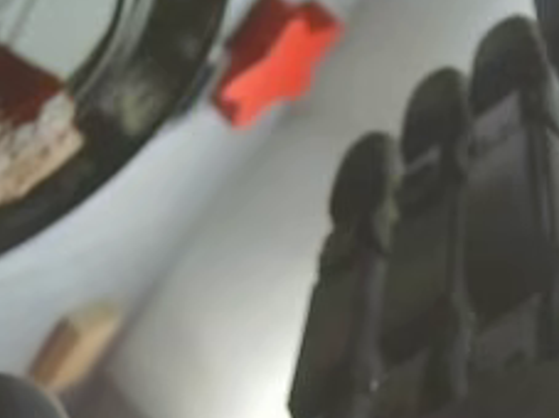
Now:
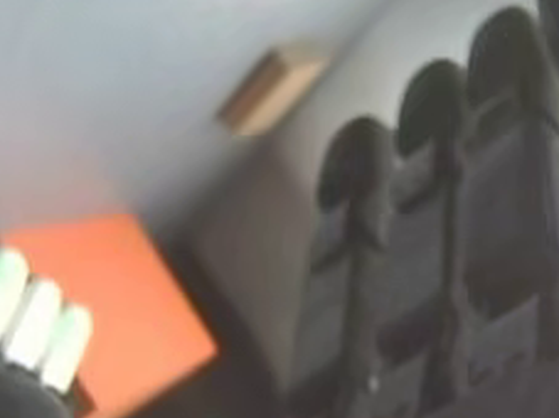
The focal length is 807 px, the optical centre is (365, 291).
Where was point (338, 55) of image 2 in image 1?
[135, 309]
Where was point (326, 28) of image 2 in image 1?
[117, 288]
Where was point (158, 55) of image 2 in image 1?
out of view
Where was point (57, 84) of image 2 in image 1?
out of view
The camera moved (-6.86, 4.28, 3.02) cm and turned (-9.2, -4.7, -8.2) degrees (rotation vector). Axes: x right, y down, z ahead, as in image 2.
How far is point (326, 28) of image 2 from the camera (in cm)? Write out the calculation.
Match in image 1: (117, 288)
Lens distortion: small
With the camera's turn undone = (117, 288) rotated by (9.2, 4.7, 8.2) degrees = (196, 128)
Shift in x = 196 - 326 = -130 px
Pixels from centre = 196 - 365 = -169 px
Depth = (focal length · move right - pixels from centre · move ahead) / shift = (807 · (-6.86) - (-169) · 3.02) / (-130) = (-5536.02 - (-510.38)) / (-130) = -5025.64 / (-130) = 38.7 cm
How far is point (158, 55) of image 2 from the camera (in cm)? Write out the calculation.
Match in image 1: out of view, so can't triangulate
Estimated depth ≈ 32.0 cm
